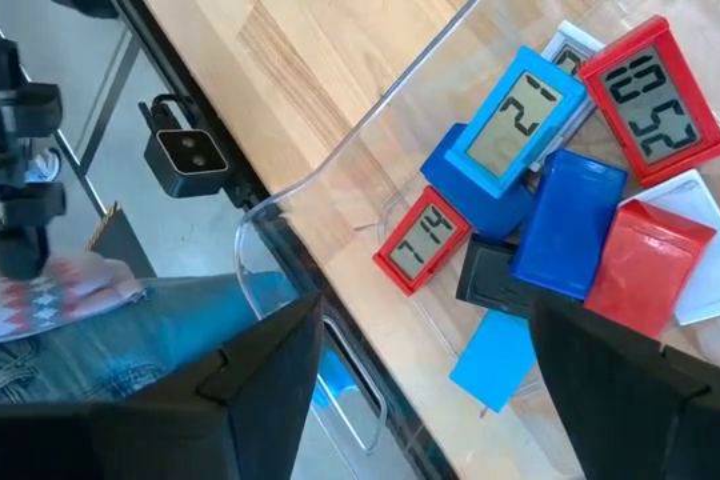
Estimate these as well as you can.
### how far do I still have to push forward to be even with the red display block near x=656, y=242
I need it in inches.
2.8 inches

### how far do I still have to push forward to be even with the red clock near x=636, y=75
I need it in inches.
3.6 inches

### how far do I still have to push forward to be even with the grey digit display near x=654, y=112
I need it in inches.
3.6 inches

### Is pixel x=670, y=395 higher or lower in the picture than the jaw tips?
lower

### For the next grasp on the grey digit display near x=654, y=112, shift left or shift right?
right

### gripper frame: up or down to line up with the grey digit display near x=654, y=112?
up

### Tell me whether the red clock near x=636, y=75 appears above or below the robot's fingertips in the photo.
above

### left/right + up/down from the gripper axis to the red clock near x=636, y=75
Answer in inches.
3.5 inches right; 2.2 inches up

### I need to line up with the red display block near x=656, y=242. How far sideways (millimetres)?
100 millimetres right

